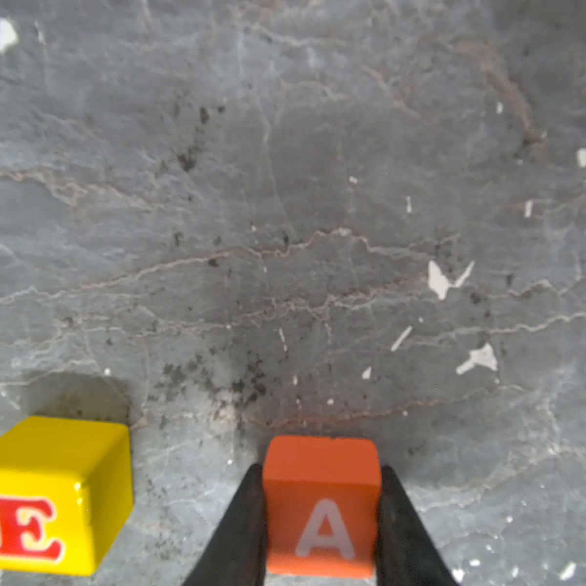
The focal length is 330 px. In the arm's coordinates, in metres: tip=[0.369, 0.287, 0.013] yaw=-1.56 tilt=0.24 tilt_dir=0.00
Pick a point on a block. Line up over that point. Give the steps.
Block: at (321, 507)
Going straight down, the gripper lands at: (329, 480)
Error right in the picture ≈ -0.002 m
Error up in the picture ≈ 0.004 m
Picture right, in the arm's axes = (cos(yaw), sin(yaw)) = (cos(-1.56), sin(-1.56)) = (0.011, -1.000)
Picture up, in the arm's axes = (-sin(yaw), cos(yaw)) = (1.000, 0.011)
Move = error right × picture right + error up × picture up = -0.002 × (0.011, -1.000) + 0.004 × (1.000, 0.011) = (0.004, 0.002) m
Target = tip + move = (0.369, 0.287) + (0.004, 0.002) = (0.373, 0.289) m
Distance to move = √(0.004² + 0.002²) = 0.004 m
Lined up to begin with (within 0.02 m)? 0.004 < 0.02, so yes
